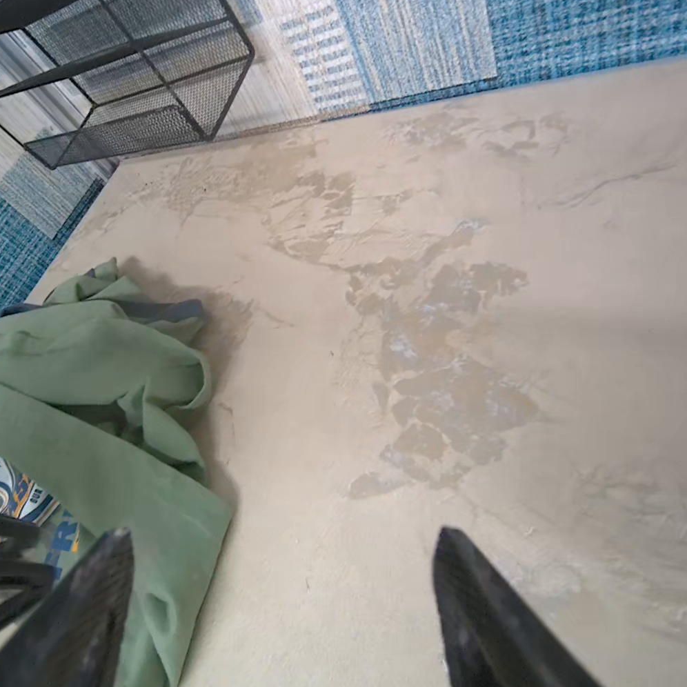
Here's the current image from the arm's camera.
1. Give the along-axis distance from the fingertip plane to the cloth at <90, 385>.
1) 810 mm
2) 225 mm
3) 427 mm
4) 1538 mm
2
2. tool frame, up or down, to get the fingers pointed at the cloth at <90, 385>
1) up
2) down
2
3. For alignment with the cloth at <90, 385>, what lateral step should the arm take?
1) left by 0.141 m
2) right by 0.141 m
1
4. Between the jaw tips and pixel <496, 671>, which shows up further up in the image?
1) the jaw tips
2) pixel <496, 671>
1
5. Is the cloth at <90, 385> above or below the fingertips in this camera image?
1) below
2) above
2
